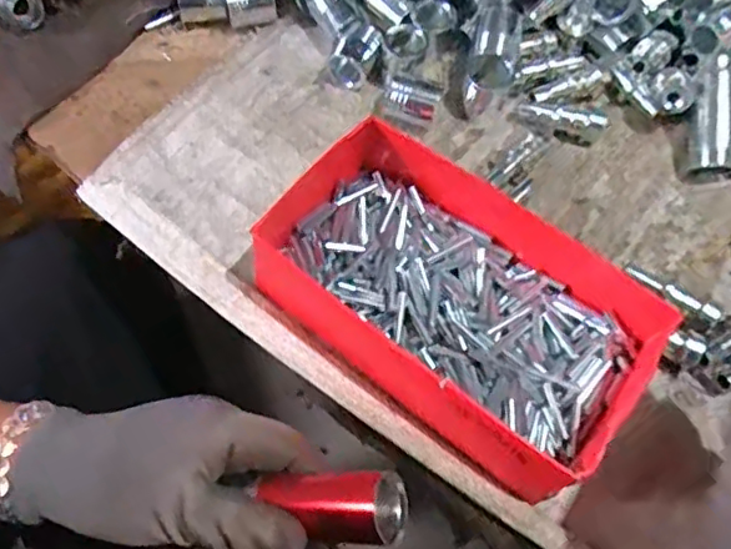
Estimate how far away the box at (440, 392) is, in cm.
36.3
